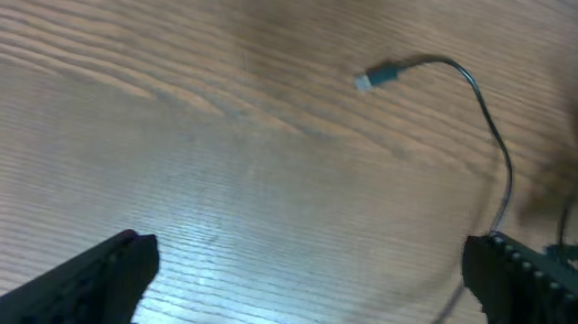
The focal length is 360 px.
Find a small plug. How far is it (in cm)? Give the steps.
Location: (380, 74)
Edges: (355, 84), (400, 66)
Size in the image = sqrt((400 - 355)^2 + (84 - 66)^2) = 48 px
Real size: about 4.9 cm
Distance from the camera = focal length * real size / size in the image = 360 * 4.9 / 48 = 36.8 cm
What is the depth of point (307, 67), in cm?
33.6
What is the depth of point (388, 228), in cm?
34.2
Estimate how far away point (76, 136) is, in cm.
29.9
